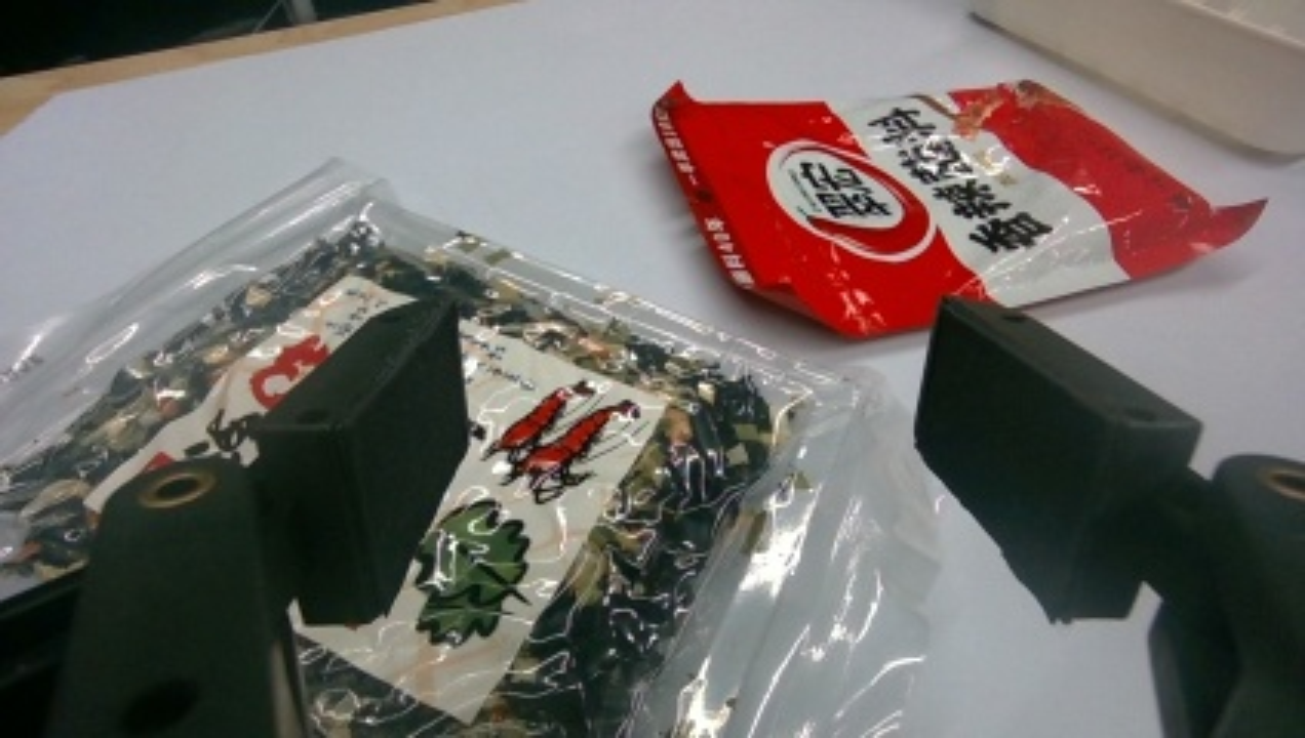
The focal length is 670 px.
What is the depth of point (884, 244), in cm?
26.2
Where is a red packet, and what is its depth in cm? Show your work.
Pixel: (940, 198)
Opposite edges: (694, 212), (1264, 207)
Apparent size = sqrt((1264 - 694)^2 + (212 - 207)^2) = 570 px
Physical size ≈ 22.5 cm
Distance from the camera = focal length * physical size / apparent size = 670 * 22.5 / 570 = 26.4 cm
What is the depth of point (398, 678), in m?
0.140
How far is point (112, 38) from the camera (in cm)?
164.8
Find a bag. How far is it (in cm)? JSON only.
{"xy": [506, 508], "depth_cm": 16.9}
